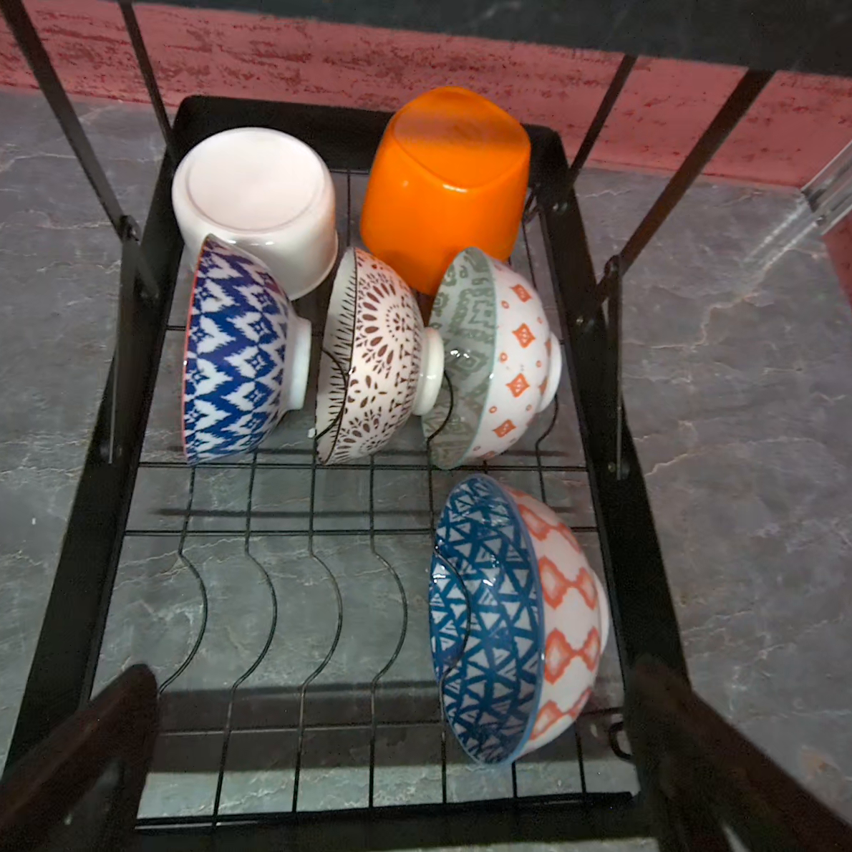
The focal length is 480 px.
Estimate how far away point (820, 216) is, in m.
0.499
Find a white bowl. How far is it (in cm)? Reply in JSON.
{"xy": [253, 192], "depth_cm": 30.2}
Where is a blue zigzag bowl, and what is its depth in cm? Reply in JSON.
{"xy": [248, 344], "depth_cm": 22.4}
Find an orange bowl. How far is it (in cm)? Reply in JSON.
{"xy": [449, 171], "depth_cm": 29.0}
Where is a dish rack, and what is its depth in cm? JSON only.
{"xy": [244, 574], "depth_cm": 28.6}
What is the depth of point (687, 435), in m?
0.352
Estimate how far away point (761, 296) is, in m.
0.414
